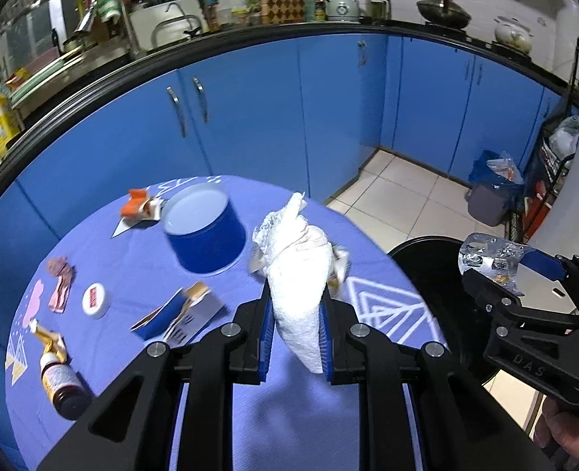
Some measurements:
**Question:** Can you tell how far the blue tub at x=204, y=232 is from the camera? In centimetres, please.
**Answer:** I'd say 19.4 cm.

**Question:** So how far away from us is the white cap at x=96, y=300 in this picture? In centimetres, please.
**Answer:** I'd estimate 19.3 cm.

**Question:** Is the distance from the camera to the crumpled white paper towel at x=298, y=274 greater than the distance to point x=415, y=158? True or false?
**Answer:** False

